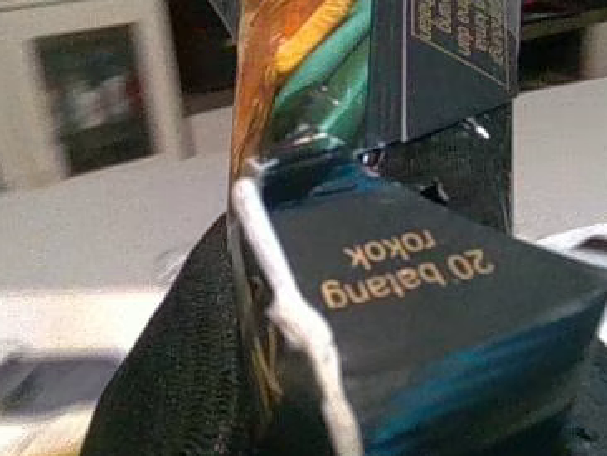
Is point (x=354, y=42) less than 10 centimetres from the camera? Write 1 for yes and 0 for no.
1
What distance separates point (x=388, y=14) from the camera in cm? Round it.
I'd say 7 centimetres.
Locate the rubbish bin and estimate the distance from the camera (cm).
No rubbish bin in view, so I can't say.
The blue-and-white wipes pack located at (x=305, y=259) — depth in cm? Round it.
No blue-and-white wipes pack in view, so I can't say.
